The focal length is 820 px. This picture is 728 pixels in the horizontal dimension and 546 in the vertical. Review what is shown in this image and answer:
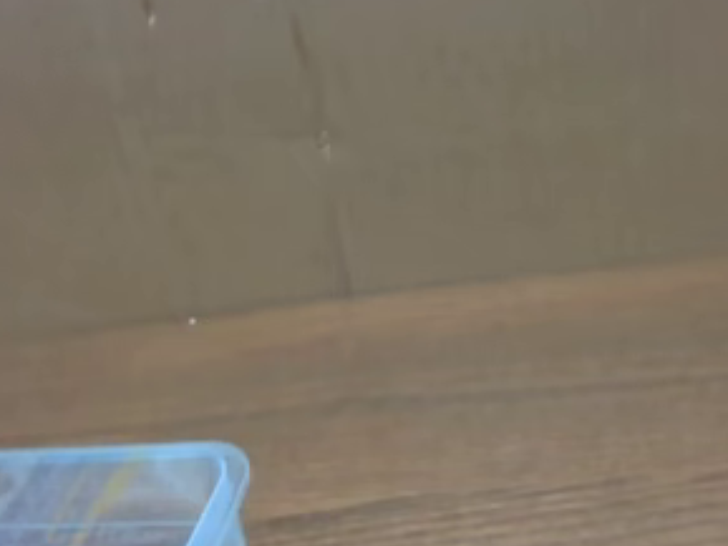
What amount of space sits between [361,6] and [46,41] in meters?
0.225

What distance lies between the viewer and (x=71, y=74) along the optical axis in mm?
601

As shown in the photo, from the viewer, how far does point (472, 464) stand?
0.423 m

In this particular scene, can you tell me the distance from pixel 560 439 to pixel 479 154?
0.788 feet

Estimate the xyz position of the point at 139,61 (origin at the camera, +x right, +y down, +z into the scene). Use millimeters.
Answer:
(-157, -148, 593)

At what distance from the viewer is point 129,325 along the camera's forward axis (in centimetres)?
67.8

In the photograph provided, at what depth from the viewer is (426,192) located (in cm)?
60.8

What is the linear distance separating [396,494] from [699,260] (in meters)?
0.324

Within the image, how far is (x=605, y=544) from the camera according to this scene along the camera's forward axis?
35.0 centimetres

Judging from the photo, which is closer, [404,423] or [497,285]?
[404,423]

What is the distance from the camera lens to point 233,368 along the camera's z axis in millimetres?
573

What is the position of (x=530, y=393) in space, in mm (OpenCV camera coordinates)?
(98, 71, 475)

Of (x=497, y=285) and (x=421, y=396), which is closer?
(x=421, y=396)

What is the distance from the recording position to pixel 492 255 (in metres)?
0.622

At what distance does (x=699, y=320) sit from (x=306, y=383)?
0.258 m

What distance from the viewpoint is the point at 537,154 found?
0.587m

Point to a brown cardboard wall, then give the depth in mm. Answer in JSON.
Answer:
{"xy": [411, 74], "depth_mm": 576}
